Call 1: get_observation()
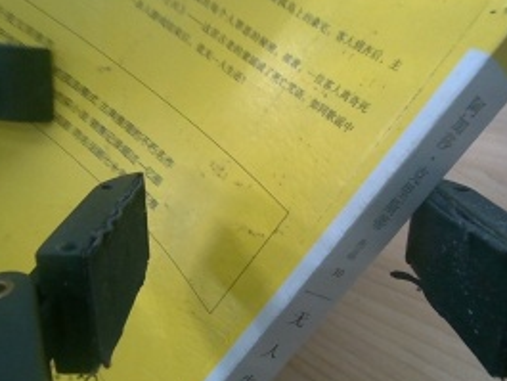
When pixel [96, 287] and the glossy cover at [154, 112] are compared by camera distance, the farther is the glossy cover at [154, 112].
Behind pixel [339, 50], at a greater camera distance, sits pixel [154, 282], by 0.8 inches.
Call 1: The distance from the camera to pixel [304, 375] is 7.5 inches.
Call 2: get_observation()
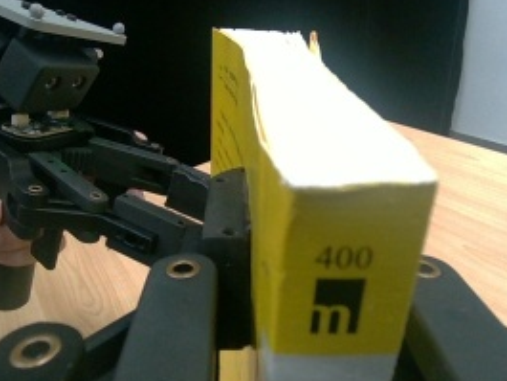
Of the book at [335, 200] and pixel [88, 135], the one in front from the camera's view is the book at [335, 200].
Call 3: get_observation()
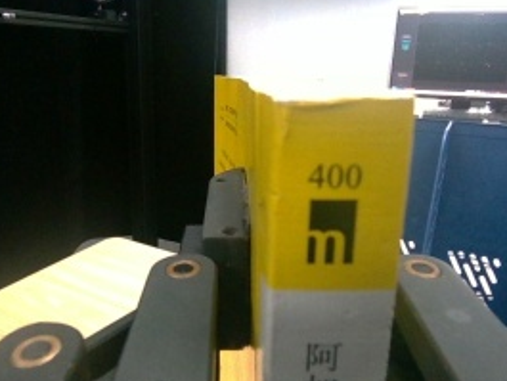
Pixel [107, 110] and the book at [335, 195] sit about 68.1 inches from each other.
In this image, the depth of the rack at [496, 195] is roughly 16.2 inches.
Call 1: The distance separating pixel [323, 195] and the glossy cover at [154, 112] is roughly 2.2 inches.
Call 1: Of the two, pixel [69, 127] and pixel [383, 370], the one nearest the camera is pixel [69, 127].
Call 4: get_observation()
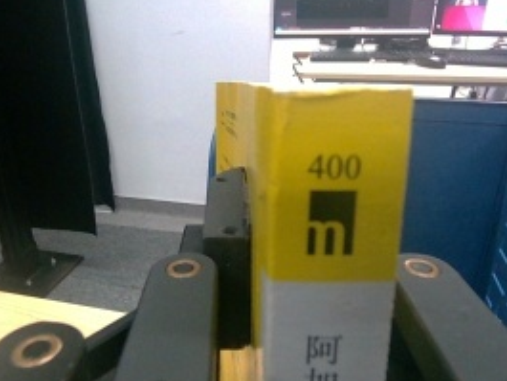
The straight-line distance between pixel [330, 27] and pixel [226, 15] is 16.0 inches.
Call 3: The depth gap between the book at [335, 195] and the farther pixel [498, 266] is 14.8 inches.
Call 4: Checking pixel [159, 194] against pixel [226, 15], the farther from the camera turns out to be pixel [159, 194].
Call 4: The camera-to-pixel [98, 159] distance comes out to 76.6 inches.
